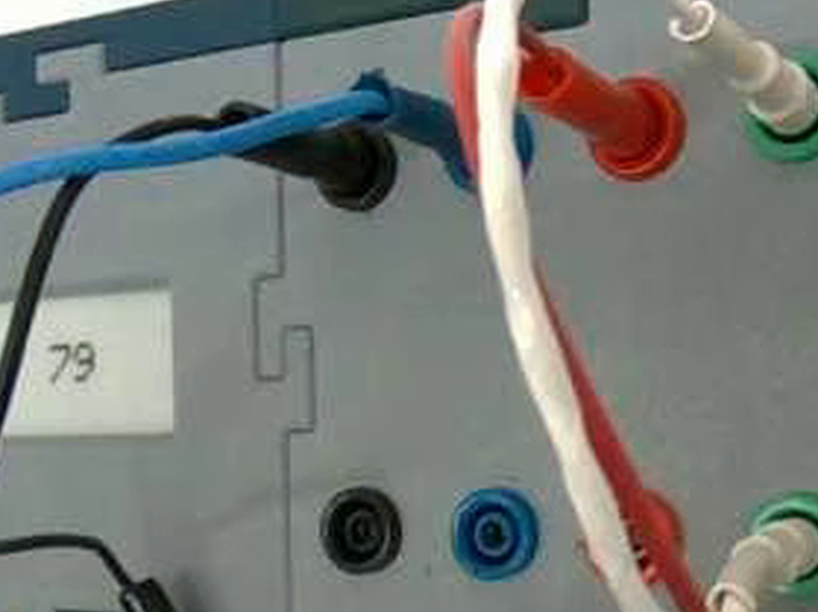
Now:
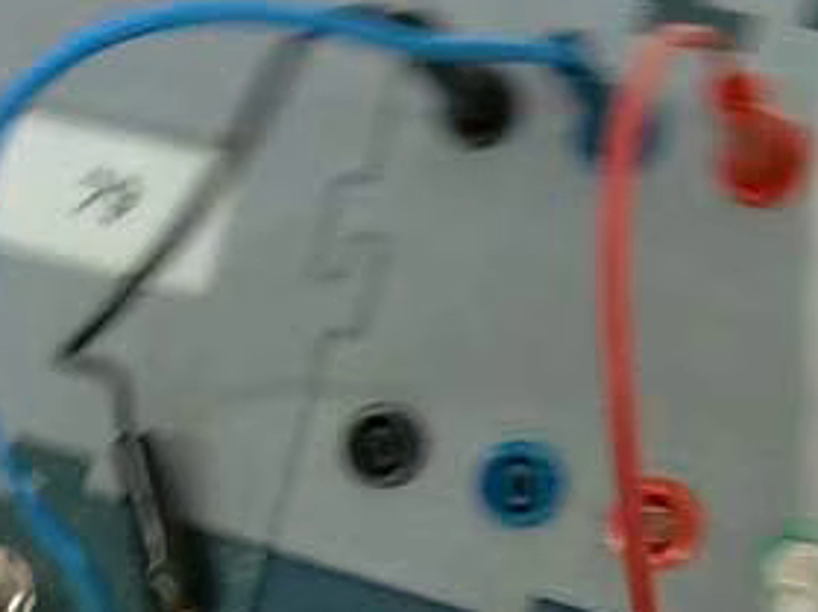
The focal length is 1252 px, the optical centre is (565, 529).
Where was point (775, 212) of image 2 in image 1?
[662, 178]
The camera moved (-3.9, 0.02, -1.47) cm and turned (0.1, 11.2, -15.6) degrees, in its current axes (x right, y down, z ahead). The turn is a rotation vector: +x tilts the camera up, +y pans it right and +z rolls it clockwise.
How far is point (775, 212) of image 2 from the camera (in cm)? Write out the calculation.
In image 1: (662, 178)
Lens distortion: small
Corrected for the turn = (662, 178) rotated by (-0.1, -11.2, 15.6) degrees = (510, 187)
Parallax in x = 510 − 775 = -265 px
Pixels from centre = 510 − 565 = -55 px
Depth = (focal length × move right − pixels from centre × move ahead) / parallax = (1252 × (-3.9) − (-55) × (-1.47)) / (-265) = (-4882.8 − 80.85) / (-265) = -4963.65 / (-265) = 18.7 cm
